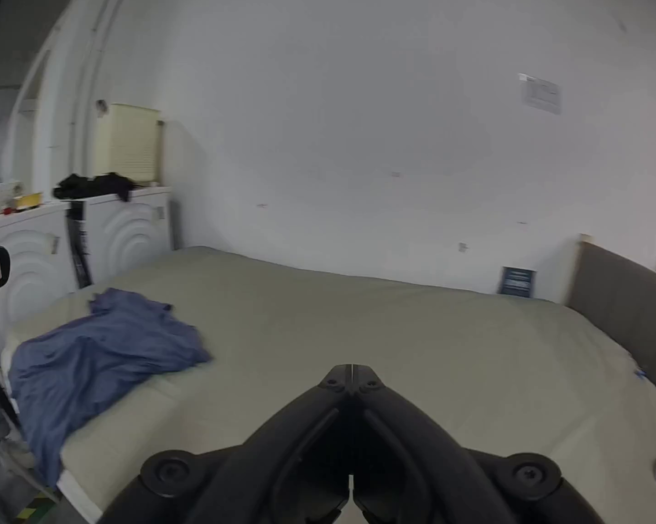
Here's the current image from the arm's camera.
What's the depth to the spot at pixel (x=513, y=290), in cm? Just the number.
101.7

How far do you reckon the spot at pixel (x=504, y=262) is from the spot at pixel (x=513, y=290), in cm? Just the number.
15.1

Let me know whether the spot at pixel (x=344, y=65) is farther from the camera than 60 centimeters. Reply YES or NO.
YES

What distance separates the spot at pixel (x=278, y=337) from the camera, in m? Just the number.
0.656

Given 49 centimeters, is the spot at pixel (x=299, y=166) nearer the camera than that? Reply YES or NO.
NO

